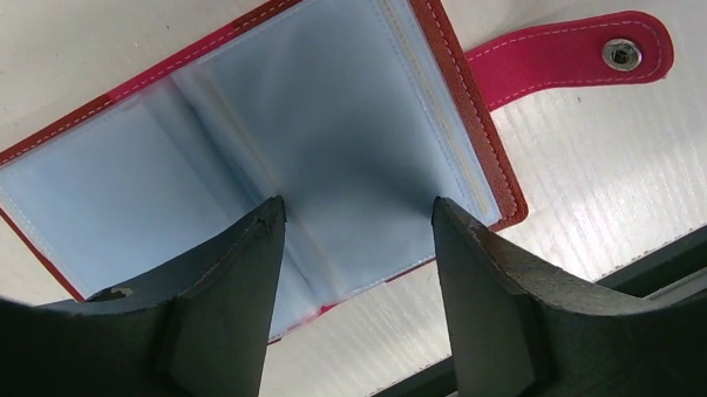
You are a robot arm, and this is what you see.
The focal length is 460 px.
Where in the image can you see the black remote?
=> black remote not found
